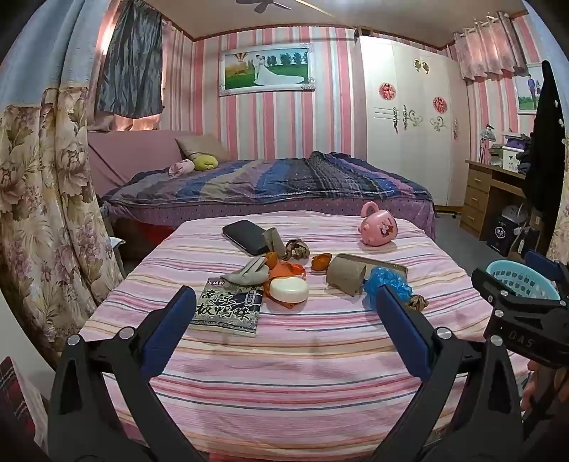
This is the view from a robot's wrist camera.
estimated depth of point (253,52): 94 in
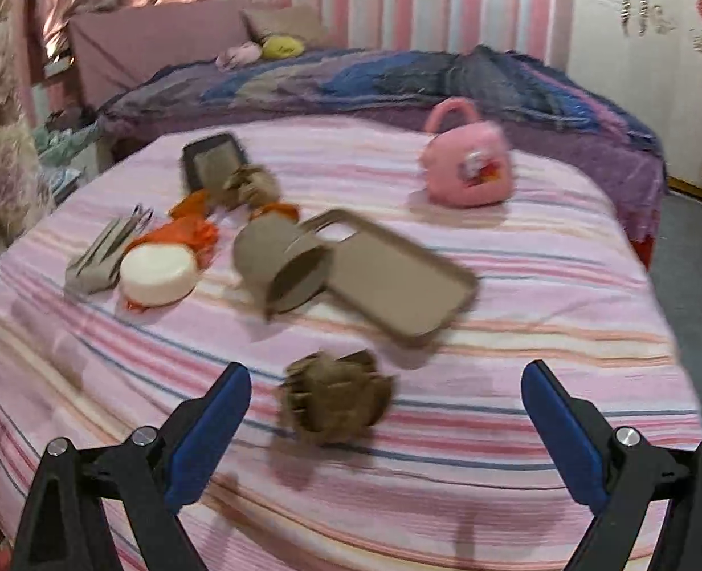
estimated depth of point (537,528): 4 in
